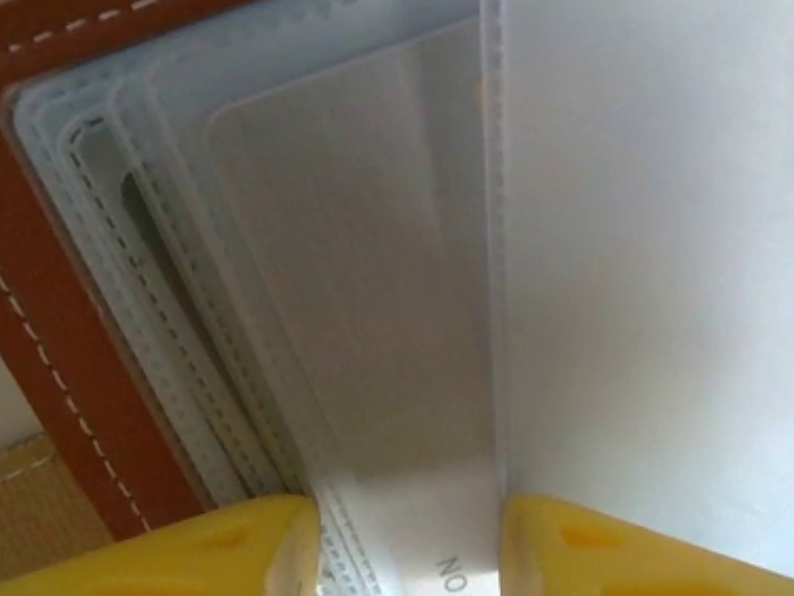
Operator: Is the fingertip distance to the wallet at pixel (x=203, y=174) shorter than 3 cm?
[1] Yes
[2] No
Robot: 2
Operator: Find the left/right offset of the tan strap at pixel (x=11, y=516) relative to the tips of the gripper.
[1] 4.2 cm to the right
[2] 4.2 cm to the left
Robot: 2
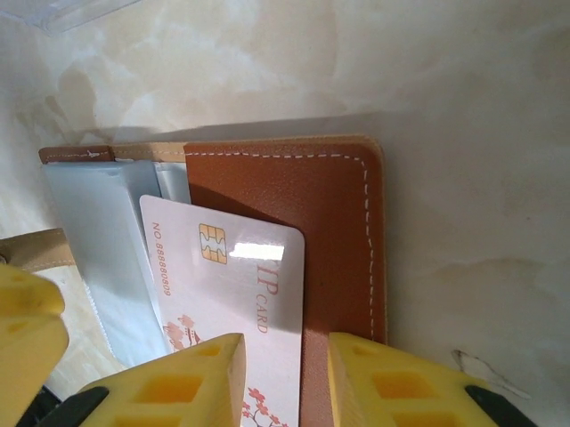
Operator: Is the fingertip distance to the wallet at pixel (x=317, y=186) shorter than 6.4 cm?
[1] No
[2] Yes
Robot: 2
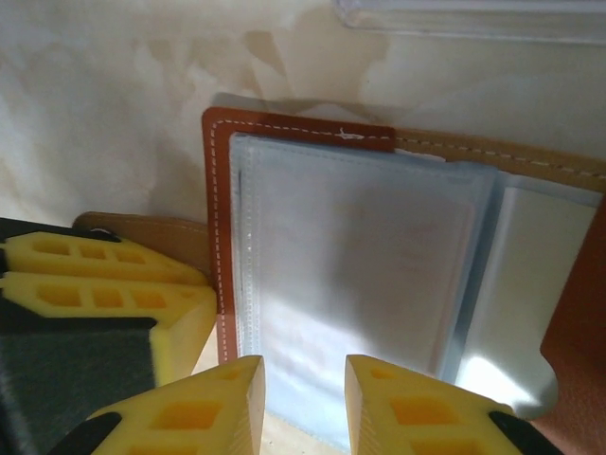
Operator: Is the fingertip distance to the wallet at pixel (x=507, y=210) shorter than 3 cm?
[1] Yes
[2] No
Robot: 2
